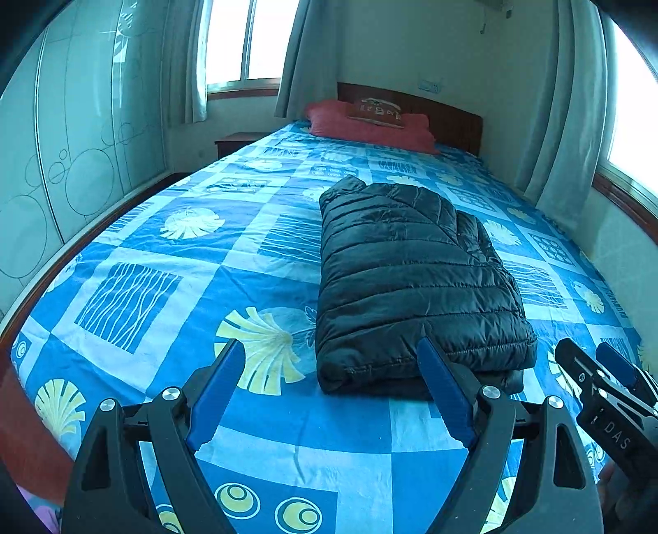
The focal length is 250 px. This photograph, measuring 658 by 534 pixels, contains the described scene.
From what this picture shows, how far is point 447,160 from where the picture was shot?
127.3 cm

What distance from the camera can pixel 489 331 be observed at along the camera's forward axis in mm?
194

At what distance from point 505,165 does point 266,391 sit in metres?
1.693

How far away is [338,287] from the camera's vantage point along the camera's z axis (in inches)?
10.32

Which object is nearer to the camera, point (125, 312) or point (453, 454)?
point (453, 454)

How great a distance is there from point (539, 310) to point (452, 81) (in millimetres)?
1892

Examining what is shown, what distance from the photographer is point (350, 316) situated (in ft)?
0.756

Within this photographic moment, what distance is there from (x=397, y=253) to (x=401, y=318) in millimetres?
88

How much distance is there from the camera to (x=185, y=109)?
5.138 feet

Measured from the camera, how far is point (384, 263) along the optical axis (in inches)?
10.38

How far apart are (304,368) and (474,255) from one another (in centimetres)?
25.5

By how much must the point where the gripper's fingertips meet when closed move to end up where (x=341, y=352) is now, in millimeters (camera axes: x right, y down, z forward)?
(9, 31, 77)

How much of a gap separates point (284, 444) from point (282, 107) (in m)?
1.954

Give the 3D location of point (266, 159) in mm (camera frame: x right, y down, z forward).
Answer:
(-238, -424, 835)

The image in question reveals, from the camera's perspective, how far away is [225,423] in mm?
183

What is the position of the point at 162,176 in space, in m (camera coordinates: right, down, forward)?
(-1.622, -0.948, 1.895)

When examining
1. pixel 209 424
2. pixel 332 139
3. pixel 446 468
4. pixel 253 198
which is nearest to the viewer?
pixel 209 424

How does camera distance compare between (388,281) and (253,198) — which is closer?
(388,281)

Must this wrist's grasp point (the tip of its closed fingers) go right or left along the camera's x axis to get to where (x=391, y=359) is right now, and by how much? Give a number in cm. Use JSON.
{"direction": "right", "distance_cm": 4.9}

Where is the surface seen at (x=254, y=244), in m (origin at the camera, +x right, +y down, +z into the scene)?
(-0.127, -0.051, 0.403)

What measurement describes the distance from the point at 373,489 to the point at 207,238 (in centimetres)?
42.7

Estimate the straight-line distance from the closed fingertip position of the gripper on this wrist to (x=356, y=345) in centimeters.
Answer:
8.2

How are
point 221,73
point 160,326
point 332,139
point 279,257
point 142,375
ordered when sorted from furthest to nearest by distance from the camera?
1. point 221,73
2. point 332,139
3. point 279,257
4. point 160,326
5. point 142,375

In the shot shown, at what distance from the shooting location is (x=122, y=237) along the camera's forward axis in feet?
1.222

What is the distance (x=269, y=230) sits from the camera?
440 millimetres

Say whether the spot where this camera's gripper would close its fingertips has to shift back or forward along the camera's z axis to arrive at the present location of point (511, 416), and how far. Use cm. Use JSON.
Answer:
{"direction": "back", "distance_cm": 7.7}
